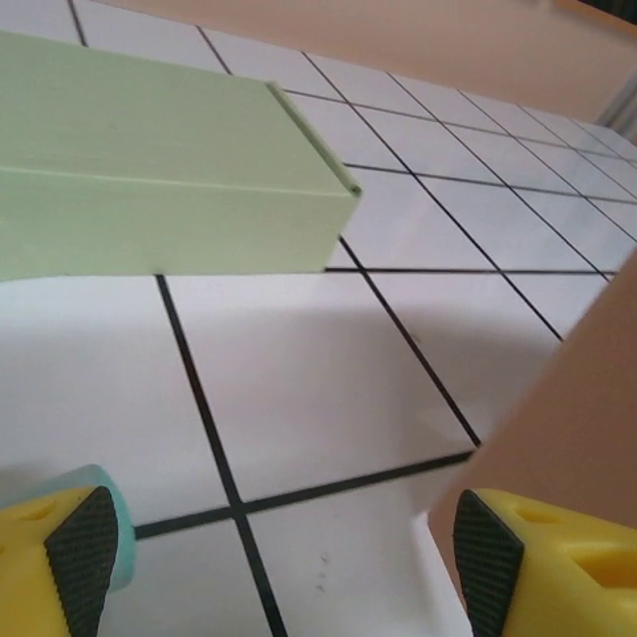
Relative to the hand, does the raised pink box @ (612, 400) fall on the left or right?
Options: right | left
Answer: right
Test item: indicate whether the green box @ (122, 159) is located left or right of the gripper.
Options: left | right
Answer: left
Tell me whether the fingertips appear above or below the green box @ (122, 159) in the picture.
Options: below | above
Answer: below
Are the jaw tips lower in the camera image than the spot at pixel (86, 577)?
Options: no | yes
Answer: no
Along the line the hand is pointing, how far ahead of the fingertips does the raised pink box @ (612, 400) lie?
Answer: 0.8 in
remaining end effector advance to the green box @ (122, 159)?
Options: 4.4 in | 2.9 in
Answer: 4.4 in
